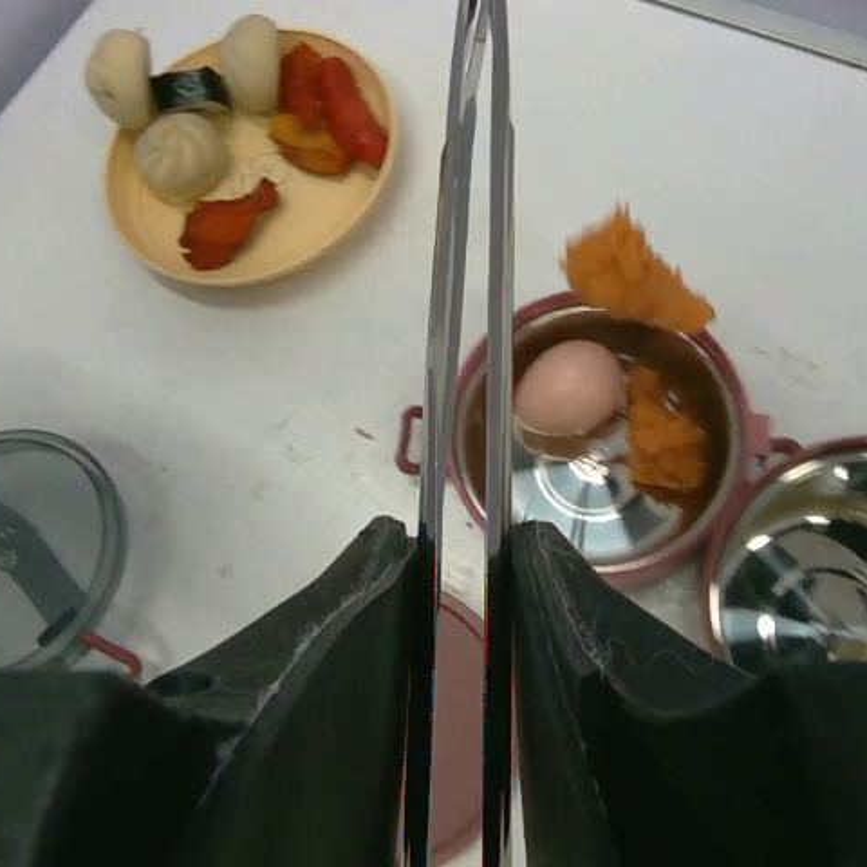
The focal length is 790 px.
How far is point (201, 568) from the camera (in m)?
0.448
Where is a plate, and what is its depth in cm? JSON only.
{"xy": [324, 203], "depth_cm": 51.0}
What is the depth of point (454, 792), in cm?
38.6
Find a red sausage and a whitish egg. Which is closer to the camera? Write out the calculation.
Red sausage: at (360, 136), depth ~ 49.0 cm
Whitish egg: at (568, 398), depth ~ 40.6 cm
Depths: 40.6 < 49.0
Closer: whitish egg
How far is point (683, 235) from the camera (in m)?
0.471
